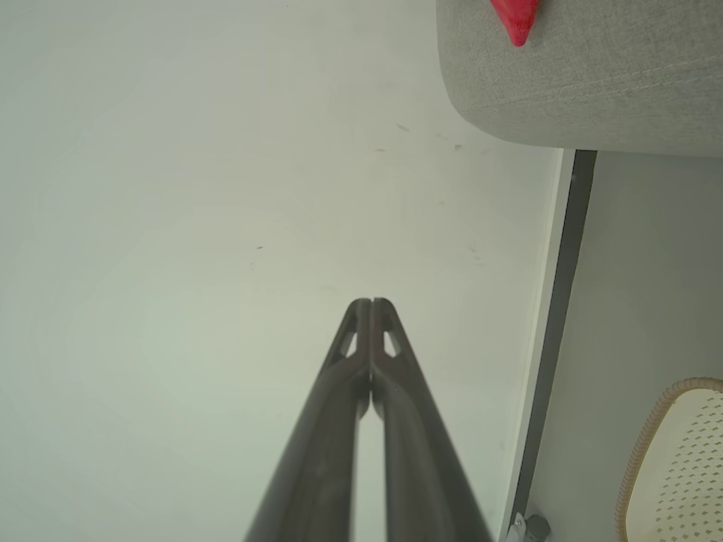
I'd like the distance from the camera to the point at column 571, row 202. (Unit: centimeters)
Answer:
61.9
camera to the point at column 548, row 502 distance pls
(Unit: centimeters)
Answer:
78.9
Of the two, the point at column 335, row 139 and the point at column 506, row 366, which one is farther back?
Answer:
point at column 506, row 366
